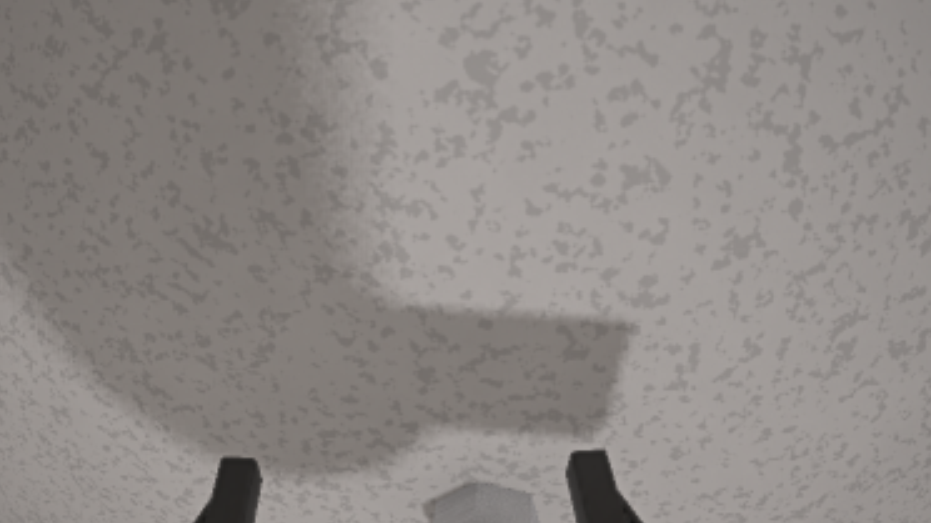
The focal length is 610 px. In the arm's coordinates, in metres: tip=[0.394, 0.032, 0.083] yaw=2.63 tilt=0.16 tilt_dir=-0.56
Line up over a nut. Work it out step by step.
Nut: at (494, 521)
Spot straight below the gripper: (438, 337)
Gap right in the picture ≈ 0.024 m
Gap up in the picture ≈ -0.071 m
Picture right, in the arm's axes = (cos(yaw), sin(yaw)) = (cos(2.63), sin(2.63)) = (-0.872, 0.490)
Picture up, in the arm's axes = (-sin(yaw), cos(yaw)) = (-0.490, -0.872)
Move = gap right * picture right + gap up * picture up = 0.024 * (-0.872, 0.490) + (-0.071) * (-0.490, -0.872) = (0.014, 0.074) m
New position = tip + move = (0.394, 0.032) + (0.014, 0.074) = (0.408, 0.106) m
Length of the move = sqrt(0.014^2 + 0.074^2) = 0.075 m
Lined up already (within 0.02 m)? 0.075 >= 0.02, so no
